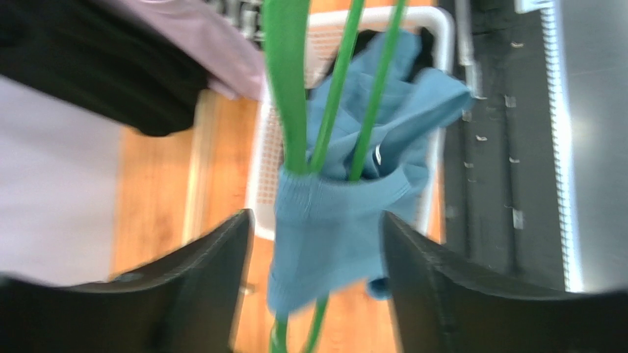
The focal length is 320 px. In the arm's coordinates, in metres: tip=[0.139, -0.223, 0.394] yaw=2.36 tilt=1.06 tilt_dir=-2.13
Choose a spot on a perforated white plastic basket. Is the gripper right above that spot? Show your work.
Perforated white plastic basket: at (424, 16)
Where the gripper would land: (410, 224)
Gap right in the image: about 0.040 m
Gap up in the image: about 0.278 m
Image right, in the arm's axes = (cos(yaw), sin(yaw)) = (cos(2.36), sin(2.36)) = (-0.710, 0.704)
Image up, in the arm's axes = (-sin(yaw), cos(yaw)) = (-0.704, -0.710)
Move = gap right * image right + gap up * image up = 0.040 * (-0.710, 0.704) + 0.278 * (-0.704, -0.710) = (-0.224, -0.169) m
New position = tip + move = (0.139, -0.223) + (-0.224, -0.169) = (-0.085, -0.392) m
Distance to move = sqrt((-0.224)^2 + (-0.169)^2) = 0.281 m
Lined up (within 0.02 m)? 0.281 >= 0.02, so no
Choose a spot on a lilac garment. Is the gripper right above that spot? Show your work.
Lilac garment: at (184, 20)
Where the gripper would land: (410, 224)
Gap right in the image: about -0.208 m
Gap up in the image: about 0.226 m
Image right, in the arm's axes = (cos(yaw), sin(yaw)) = (cos(2.36), sin(2.36)) = (-0.710, 0.704)
Image up, in the arm's axes = (-sin(yaw), cos(yaw)) = (-0.704, -0.710)
Move = gap right * image right + gap up * image up = -0.208 * (-0.710, 0.704) + 0.226 * (-0.704, -0.710) = (-0.011, -0.307) m
New position = tip + move = (0.139, -0.223) + (-0.011, -0.307) = (0.128, -0.530) m
Distance to move = sqrt((-0.011)^2 + (-0.307)^2) = 0.307 m
Lined up (within 0.02 m)? 0.307 >= 0.02, so no
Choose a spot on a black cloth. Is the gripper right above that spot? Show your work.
Black cloth: at (77, 53)
Where the gripper would land: (410, 224)
Gap right in the image: about -0.364 m
Gap up in the image: about 0.209 m
Image right, in the arm's axes = (cos(yaw), sin(yaw)) = (cos(2.36), sin(2.36)) = (-0.710, 0.704)
Image up, in the arm's axes = (-sin(yaw), cos(yaw)) = (-0.704, -0.710)
Move = gap right * image right + gap up * image up = -0.364 * (-0.710, 0.704) + 0.209 * (-0.704, -0.710) = (0.111, -0.405) m
New position = tip + move = (0.139, -0.223) + (0.111, -0.405) = (0.250, -0.628) m
Distance to move = sqrt(0.111^2 + (-0.405)^2) = 0.420 m
Lined up (within 0.02 m)? 0.420 >= 0.02, so no
